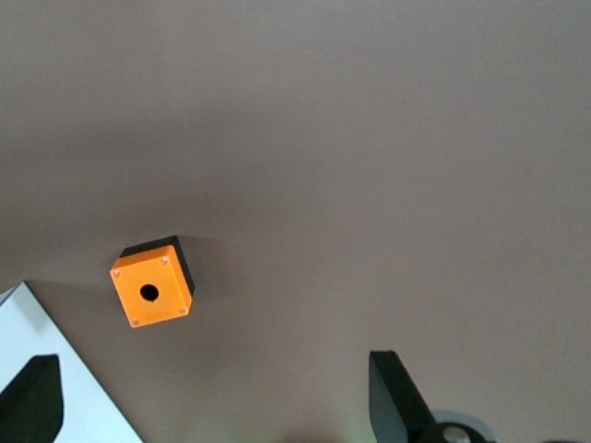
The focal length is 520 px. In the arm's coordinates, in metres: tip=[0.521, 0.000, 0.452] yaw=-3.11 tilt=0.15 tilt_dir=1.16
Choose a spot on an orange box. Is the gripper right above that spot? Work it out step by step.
Orange box: at (150, 274)
Going straight down, the gripper lands at: (261, 126)
Offset right in the picture ≈ -0.126 m
Offset up in the picture ≈ -0.157 m
Picture right, in the arm's axes = (cos(yaw), sin(yaw)) = (cos(-3.11), sin(-3.11)) = (-1.000, -0.032)
Picture up, in the arm's axes = (-sin(yaw), cos(yaw)) = (0.032, -1.000)
Move = offset right × picture right + offset up × picture up = -0.126 × (-1.000, -0.032) + (-0.157) × (0.032, -1.000) = (0.121, 0.161) m
Target = tip + move = (0.521, 0.000) + (0.121, 0.161) = (0.642, 0.161) m
Length of the move = √(0.121² + 0.161²) = 0.201 m
Lined up (within 0.02 m)? 0.201 ≥ 0.02, so no
